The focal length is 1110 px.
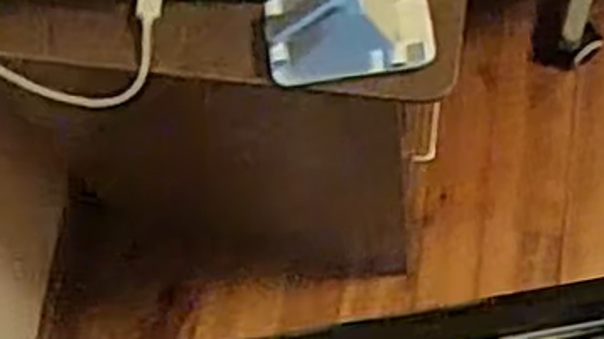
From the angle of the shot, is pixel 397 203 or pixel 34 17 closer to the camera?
pixel 34 17

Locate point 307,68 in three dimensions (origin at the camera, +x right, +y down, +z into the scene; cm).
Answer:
(0.4, -6.7, 73.0)

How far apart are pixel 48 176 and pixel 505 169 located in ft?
1.882

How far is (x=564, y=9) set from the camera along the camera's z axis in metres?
1.412

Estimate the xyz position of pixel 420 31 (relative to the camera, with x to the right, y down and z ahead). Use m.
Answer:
(0.078, -0.091, 0.722)

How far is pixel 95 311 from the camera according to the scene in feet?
4.329

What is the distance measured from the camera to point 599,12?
1.413 m

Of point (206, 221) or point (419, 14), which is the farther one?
point (206, 221)

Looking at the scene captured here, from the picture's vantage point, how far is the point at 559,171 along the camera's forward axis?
1423 millimetres

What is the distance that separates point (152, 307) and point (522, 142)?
0.515m

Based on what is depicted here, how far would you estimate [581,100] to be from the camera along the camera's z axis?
142.9cm

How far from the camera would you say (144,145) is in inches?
50.02

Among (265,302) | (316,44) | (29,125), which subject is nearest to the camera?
(316,44)

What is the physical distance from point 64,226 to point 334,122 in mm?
335

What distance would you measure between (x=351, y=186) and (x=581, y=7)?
1.286 feet

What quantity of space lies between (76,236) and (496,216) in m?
0.521

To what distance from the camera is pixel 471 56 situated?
56.70 inches

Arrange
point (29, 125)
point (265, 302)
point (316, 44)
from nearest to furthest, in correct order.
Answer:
point (316, 44) → point (29, 125) → point (265, 302)

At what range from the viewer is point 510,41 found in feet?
4.709

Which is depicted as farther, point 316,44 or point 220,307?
point 220,307

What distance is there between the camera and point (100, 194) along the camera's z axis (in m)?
1.293

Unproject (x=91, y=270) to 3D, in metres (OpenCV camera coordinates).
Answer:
(-0.246, 0.118, 1.315)

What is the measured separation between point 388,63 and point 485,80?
2.414 feet
